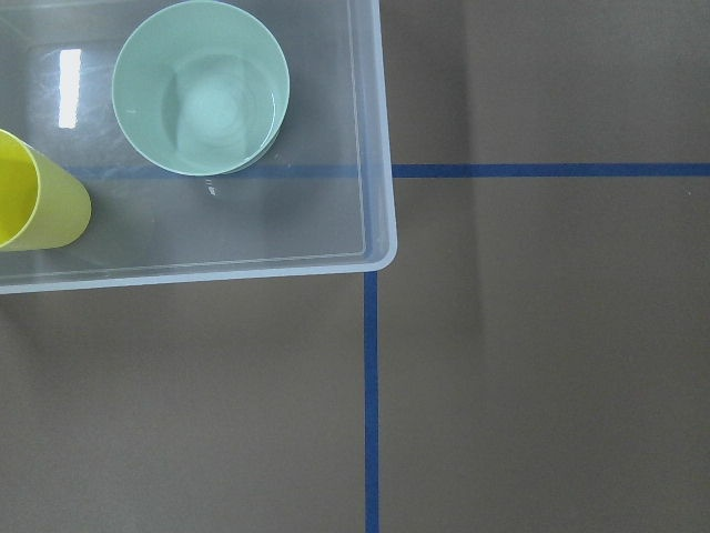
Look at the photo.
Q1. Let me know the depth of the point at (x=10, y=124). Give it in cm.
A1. approximately 39.4 cm

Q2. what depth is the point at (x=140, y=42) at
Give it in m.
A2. approximately 0.358 m

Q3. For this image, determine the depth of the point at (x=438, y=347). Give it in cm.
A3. approximately 38.7 cm

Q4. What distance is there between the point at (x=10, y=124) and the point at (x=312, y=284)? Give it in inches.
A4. approximately 10.3 in

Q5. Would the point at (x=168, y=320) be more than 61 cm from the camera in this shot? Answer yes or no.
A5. no

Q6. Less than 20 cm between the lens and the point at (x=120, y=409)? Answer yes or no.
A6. no

